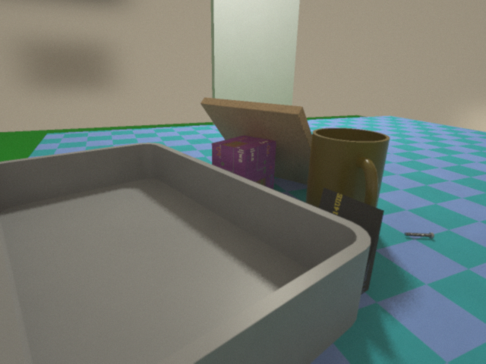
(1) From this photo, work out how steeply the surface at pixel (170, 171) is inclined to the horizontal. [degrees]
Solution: 90
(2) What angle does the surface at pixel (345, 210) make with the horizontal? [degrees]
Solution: 79
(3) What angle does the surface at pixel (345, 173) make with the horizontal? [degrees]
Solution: 90
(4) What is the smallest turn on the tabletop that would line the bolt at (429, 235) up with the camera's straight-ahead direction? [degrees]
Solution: 86
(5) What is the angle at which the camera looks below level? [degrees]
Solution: 20
